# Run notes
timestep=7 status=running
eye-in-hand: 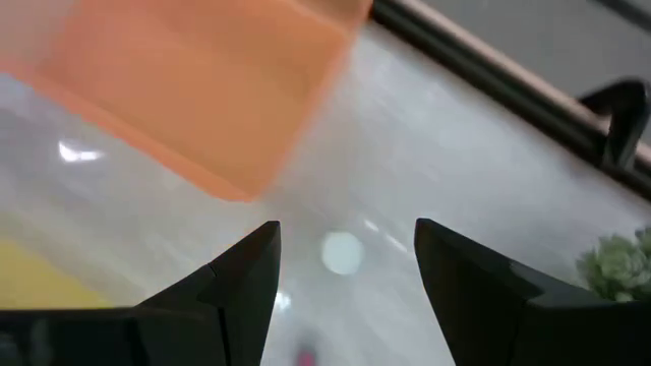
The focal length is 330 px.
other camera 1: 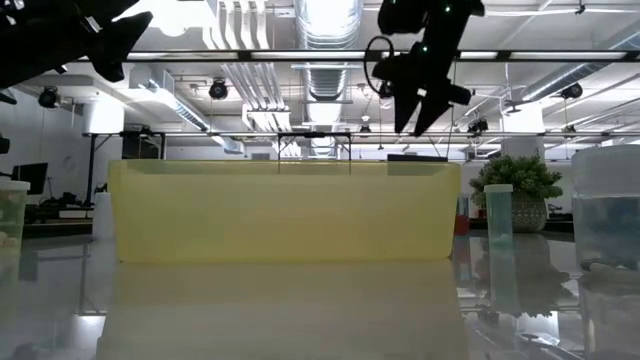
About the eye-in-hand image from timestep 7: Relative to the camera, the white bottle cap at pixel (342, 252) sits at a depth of 27.1 cm.
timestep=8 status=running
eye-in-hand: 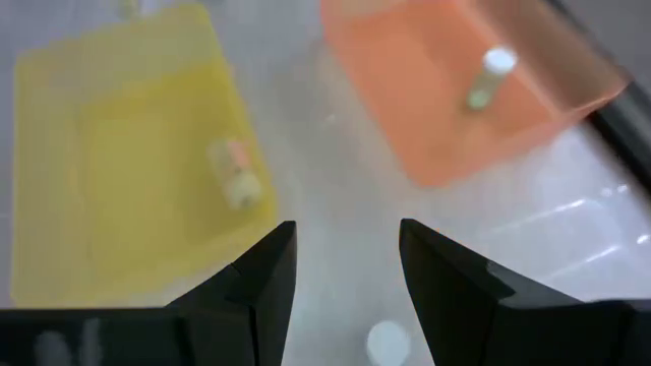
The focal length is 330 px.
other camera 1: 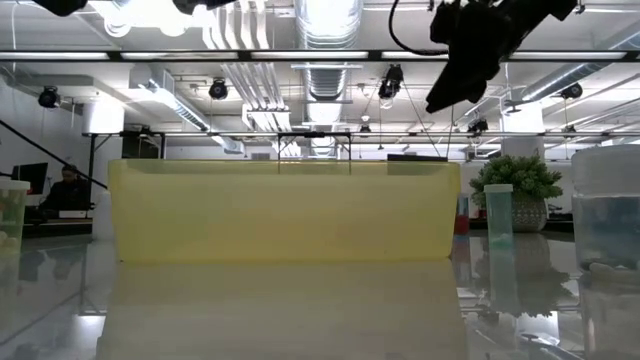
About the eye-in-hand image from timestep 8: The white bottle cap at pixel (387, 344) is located 11.9 cm from the end effector's fingertips.
